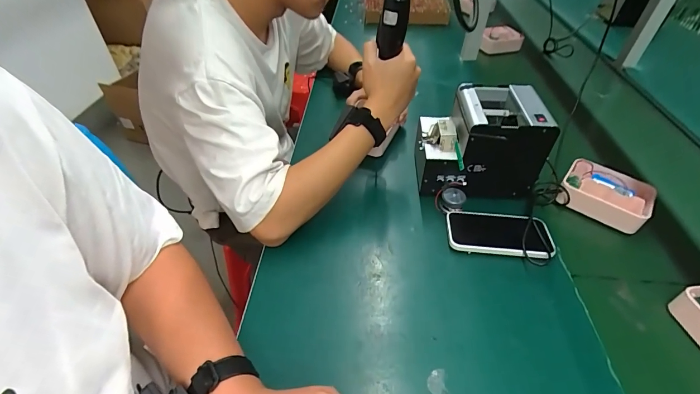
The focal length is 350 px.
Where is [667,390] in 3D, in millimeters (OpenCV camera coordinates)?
(362, 221, 396)

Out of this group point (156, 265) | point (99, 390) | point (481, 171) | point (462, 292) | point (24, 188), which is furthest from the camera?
point (481, 171)

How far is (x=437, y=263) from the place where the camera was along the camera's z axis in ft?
1.666

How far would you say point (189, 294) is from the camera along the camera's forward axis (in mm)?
392

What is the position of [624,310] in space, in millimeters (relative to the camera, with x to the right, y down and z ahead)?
(364, 150, 461)

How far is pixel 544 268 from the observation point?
0.483 m

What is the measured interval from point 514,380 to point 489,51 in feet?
3.056

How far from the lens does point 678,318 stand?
17.59 inches

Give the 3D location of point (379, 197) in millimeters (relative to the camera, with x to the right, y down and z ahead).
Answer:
(53, 2, 623)

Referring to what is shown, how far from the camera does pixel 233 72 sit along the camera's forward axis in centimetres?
46.0

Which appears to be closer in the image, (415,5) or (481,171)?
(481,171)

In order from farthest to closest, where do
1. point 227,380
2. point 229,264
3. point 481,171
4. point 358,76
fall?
point 229,264, point 358,76, point 481,171, point 227,380

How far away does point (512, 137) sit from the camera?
493mm

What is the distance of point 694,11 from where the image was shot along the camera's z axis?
158.3cm

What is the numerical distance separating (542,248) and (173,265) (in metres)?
0.488

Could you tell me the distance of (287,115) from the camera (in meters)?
0.841

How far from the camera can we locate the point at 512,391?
379 mm

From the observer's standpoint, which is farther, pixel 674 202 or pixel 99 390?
pixel 674 202

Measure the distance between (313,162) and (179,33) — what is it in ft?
0.785

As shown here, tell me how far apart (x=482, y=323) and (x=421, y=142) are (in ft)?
0.982

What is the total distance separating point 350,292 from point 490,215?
0.260 metres

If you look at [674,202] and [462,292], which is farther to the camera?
[674,202]

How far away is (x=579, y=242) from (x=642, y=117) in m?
0.717
